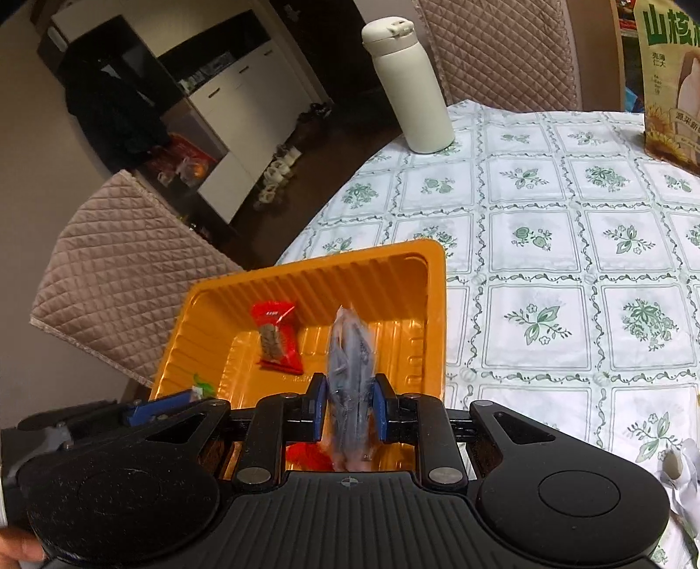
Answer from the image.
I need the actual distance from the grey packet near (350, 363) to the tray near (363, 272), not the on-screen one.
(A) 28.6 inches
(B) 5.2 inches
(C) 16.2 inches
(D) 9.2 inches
B
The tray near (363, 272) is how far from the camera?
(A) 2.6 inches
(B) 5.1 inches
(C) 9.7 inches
C
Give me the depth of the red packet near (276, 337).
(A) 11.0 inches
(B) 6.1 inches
A
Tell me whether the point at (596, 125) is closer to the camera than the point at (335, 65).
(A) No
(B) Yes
B
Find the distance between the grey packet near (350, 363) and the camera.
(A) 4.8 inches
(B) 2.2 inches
A
